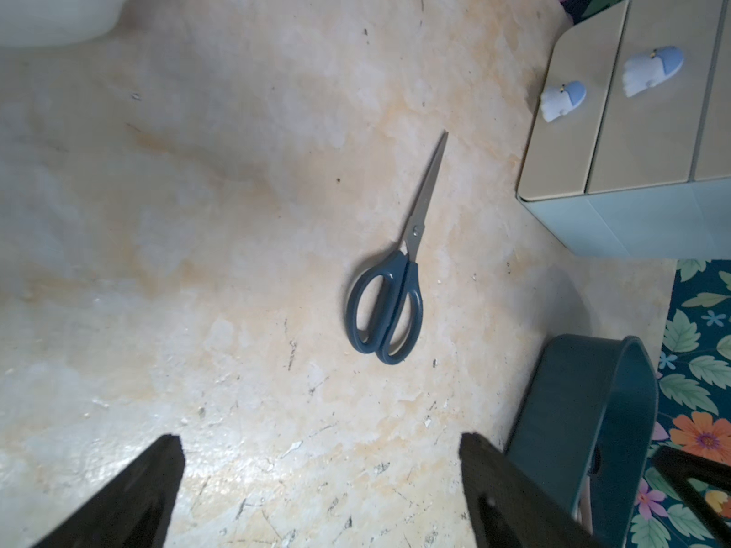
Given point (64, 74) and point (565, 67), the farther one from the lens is point (565, 67).
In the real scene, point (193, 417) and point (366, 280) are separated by 12 centimetres, point to point.
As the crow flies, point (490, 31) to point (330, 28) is 16 centimetres.
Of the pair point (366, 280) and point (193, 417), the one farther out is point (366, 280).
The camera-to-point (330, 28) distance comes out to 18 centimetres.
